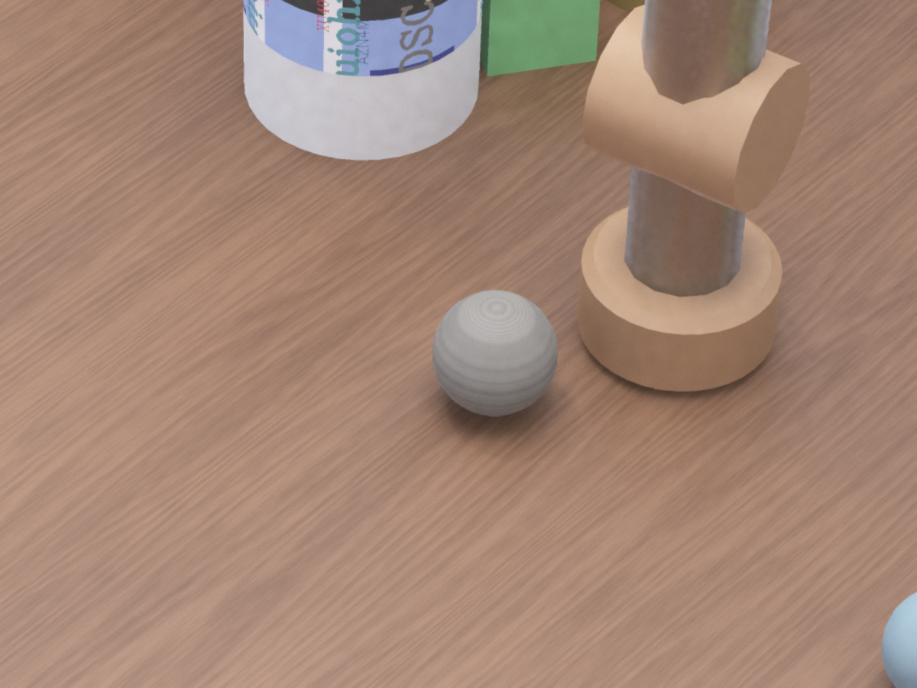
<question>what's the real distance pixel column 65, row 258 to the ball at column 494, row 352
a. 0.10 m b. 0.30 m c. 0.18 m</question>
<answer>c. 0.18 m</answer>
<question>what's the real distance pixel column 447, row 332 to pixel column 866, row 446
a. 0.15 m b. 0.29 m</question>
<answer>a. 0.15 m</answer>
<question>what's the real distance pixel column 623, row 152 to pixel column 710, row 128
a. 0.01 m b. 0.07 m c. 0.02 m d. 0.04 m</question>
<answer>d. 0.04 m</answer>
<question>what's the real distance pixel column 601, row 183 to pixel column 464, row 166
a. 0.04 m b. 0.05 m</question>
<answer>b. 0.05 m</answer>
